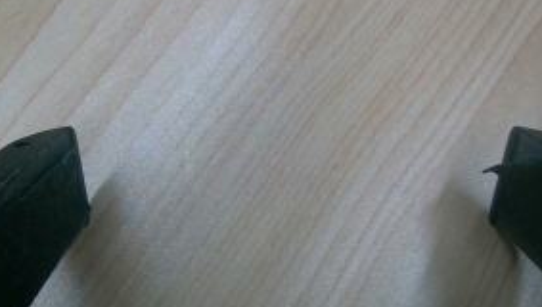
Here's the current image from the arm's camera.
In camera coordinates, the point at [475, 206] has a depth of 0.097 meters.
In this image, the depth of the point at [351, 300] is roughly 0.089 meters.
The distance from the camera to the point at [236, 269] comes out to 0.090 meters.
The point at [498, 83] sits 0.110 meters from the camera.
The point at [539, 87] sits 0.110 meters from the camera.
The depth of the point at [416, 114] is 0.106 meters.
